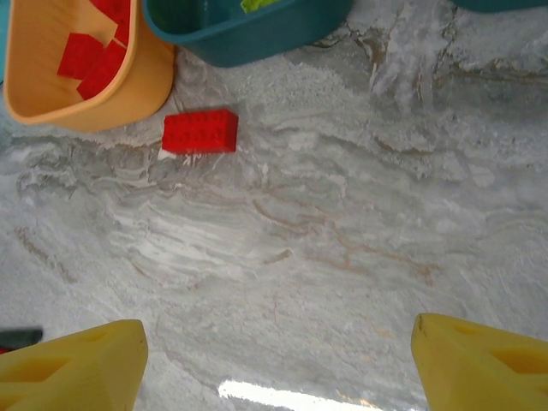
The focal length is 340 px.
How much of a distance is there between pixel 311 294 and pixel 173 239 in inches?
5.22

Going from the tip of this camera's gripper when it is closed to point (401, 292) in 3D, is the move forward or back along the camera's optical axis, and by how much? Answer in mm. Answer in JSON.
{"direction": "forward", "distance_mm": 125}

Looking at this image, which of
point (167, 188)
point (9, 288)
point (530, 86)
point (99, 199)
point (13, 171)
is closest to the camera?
point (530, 86)

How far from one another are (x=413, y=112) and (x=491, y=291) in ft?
0.41

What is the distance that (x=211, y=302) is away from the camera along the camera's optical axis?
0.27 metres

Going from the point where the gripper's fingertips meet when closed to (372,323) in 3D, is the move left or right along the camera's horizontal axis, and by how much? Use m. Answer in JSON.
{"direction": "right", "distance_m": 0.064}

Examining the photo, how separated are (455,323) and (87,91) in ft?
1.19

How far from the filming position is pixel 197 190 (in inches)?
11.53

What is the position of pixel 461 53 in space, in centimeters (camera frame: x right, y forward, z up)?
(12.6, 22.4, 10.3)

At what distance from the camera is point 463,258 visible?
20.7 cm

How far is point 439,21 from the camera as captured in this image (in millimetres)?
232

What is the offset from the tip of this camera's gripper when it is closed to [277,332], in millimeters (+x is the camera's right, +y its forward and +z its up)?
(1, 154, -59)

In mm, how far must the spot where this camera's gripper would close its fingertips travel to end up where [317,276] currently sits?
152

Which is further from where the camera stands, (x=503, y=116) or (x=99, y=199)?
(x=99, y=199)

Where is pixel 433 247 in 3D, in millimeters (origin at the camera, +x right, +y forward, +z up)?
(102, 215, -27)

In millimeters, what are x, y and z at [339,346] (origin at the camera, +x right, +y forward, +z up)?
(44, 229, -97)

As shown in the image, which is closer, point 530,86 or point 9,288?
point 530,86

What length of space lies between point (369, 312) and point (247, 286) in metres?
0.09

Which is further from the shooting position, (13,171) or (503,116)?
(13,171)

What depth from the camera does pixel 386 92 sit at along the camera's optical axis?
240mm

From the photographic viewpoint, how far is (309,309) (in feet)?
0.79

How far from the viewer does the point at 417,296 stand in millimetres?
215

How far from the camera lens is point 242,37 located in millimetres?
235

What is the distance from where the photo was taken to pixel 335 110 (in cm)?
25.3

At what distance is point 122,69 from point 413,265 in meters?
0.26

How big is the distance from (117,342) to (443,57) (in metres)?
0.25

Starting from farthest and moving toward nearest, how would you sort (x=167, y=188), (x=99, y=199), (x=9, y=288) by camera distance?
(x=9, y=288) > (x=99, y=199) > (x=167, y=188)
